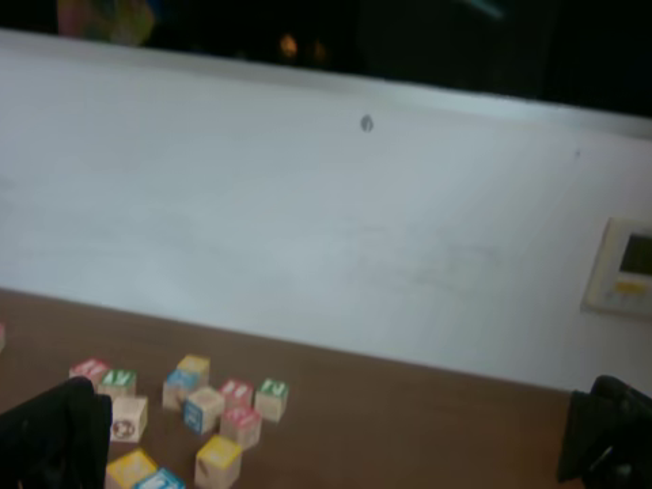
### What's the spatial distance between the surface at (250, 75) and the surface at (402, 257)?
325mm

### Measure the surface at (410, 129) to the surface at (270, 110), straight line.
189mm

### From the camera, how far is the surface at (402, 257)?
631mm

